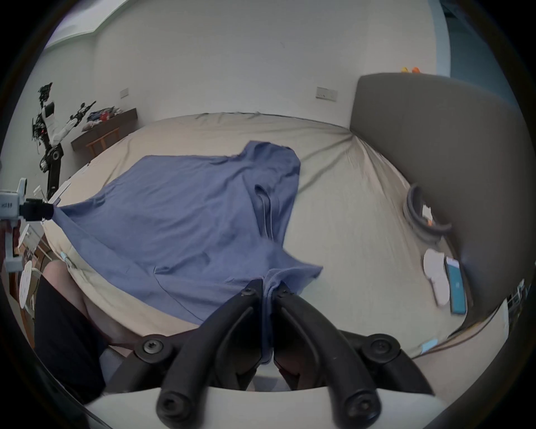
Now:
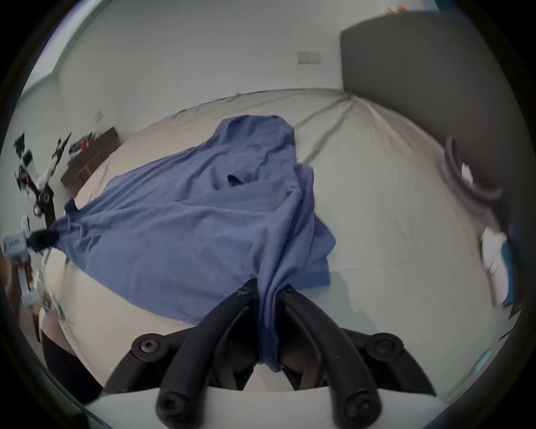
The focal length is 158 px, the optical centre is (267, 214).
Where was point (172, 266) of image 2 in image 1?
[216, 231]
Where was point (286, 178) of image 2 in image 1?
[293, 196]
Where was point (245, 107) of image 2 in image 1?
[264, 130]
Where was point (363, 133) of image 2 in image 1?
[348, 173]
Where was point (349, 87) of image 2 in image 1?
[354, 128]
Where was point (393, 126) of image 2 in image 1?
[375, 170]
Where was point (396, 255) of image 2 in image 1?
[348, 246]
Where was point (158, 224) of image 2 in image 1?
[203, 205]
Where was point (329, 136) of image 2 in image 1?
[324, 172]
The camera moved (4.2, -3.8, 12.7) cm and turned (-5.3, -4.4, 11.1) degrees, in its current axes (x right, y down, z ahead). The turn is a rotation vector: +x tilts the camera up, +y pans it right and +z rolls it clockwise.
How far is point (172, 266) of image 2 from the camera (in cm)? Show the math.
In image 1: (216, 231)
Lens distortion: too large to triangulate
Depth by eye ≈ 15.2 cm
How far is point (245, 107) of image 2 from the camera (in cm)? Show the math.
In image 1: (264, 130)
Lens distortion: too large to triangulate
Depth by eye ≈ 53.4 cm
